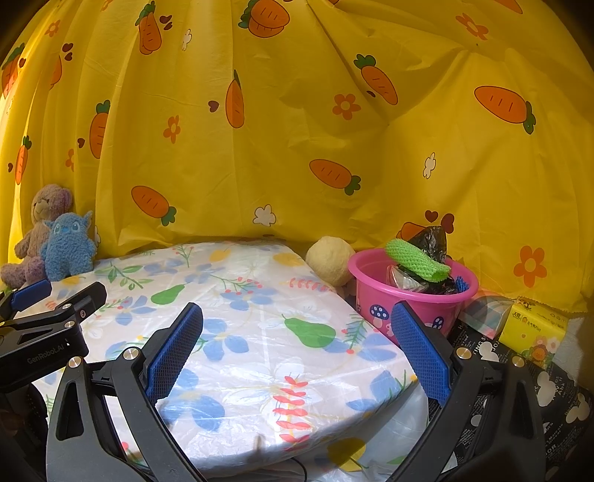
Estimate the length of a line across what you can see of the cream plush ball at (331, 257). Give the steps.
True size ≈ 13.8 cm
Edges: (316, 242), (351, 278)
Apparent size = √((351 - 316)² + (278 - 242)²) = 50 px
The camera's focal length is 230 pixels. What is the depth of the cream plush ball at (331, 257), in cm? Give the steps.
Distance from the camera = focal length × true size / apparent size = 230 × 13.8 / 50 = 63.5 cm
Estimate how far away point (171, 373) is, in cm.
7.2
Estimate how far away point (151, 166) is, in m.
0.554
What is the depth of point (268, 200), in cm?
60.2
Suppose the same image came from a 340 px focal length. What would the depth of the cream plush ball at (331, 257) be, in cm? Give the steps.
Distance from the camera = focal length × true size / apparent size = 340 × 13.8 / 50 = 93.8 cm
